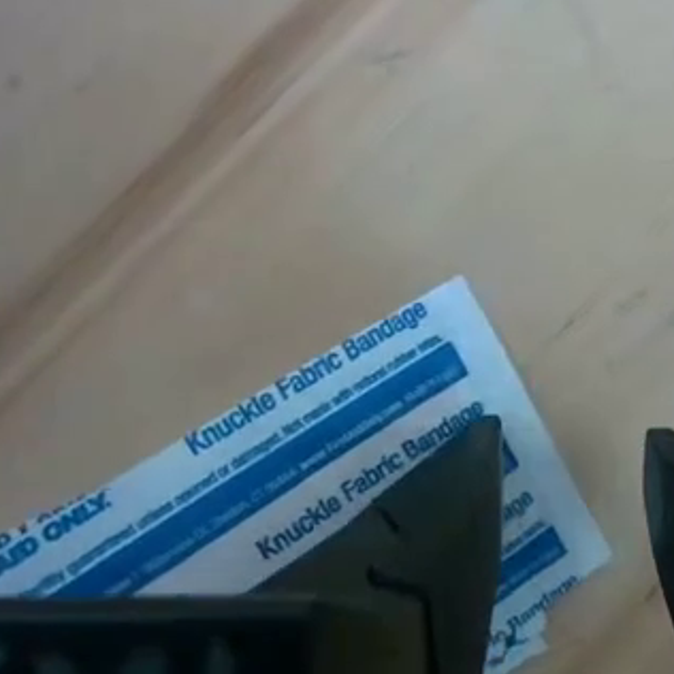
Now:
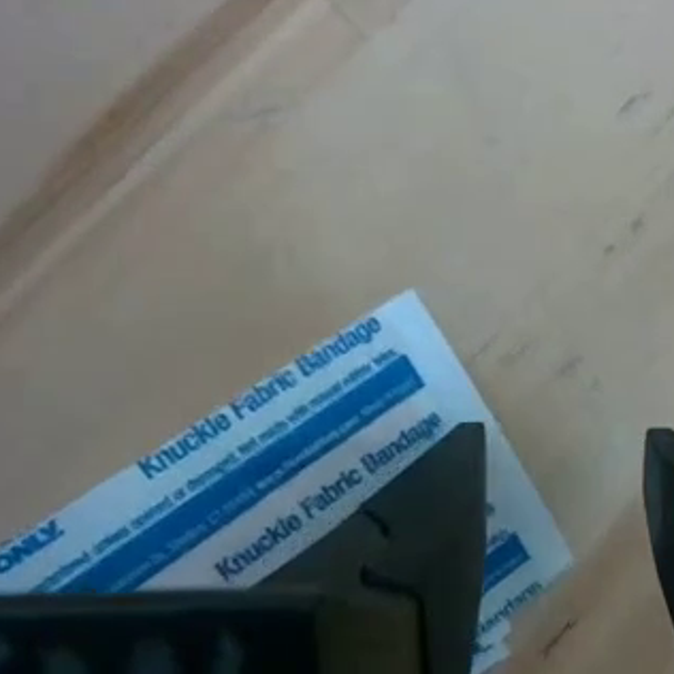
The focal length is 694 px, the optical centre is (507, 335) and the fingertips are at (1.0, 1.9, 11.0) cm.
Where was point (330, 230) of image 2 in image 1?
[426, 191]
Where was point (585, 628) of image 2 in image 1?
[624, 622]
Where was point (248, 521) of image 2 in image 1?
[290, 501]
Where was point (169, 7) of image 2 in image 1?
out of view
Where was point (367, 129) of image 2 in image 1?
[483, 78]
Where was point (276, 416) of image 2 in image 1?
[321, 398]
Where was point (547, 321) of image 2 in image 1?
[633, 284]
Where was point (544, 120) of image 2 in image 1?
[658, 71]
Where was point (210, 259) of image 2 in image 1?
[308, 220]
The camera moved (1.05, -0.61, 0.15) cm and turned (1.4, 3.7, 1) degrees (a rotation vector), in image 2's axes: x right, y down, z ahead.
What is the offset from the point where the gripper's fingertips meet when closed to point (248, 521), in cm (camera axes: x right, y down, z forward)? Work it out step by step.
Same point in image 1: (290, 501)
Lens distortion: small
With the camera's turn undone = (290, 501) rotated by (-1.4, -3.7, -1) degrees = (241, 527)
Shift in x = 241 - 248 = -7 px, too small to triangulate
Estimated depth: about 10.0 cm
Right of the camera = (x - centre x) * depth / focal length = (248 - 507) * 10.0 / 694 = -3.7 cm
Down from the camera = (y - centre y) * depth / focal length = (521 - 335) * 10.0 / 694 = 2.7 cm
From the fingertips = (right, down, depth) - fingertips = (-3.7, 2.7, 10.0) - (1.0, 1.9, 11.0) = (-4.7, 0.8, -1.0) cm
If I closed now, would that point be between the fingertips? maybe
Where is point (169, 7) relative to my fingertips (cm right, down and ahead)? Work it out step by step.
Same point in image 1: out of view, so can't triangulate
Estimated depth: about 9.3 cm
Right of the camera = (x - centre x) * depth / focal length = (169 - 507) * 9.3 / 694 = -4.5 cm
Down from the camera = (y - centre y) * depth / focal length = (7 - 335) * 9.3 / 694 = -4.4 cm
From the fingertips = (right, down, depth) - fingertips = (-4.5, -4.4, 9.3) - (1.0, 1.9, 11.0) = (-5.5, -6.3, -1.7) cm
If I closed now, would that point be between the fingertips? no
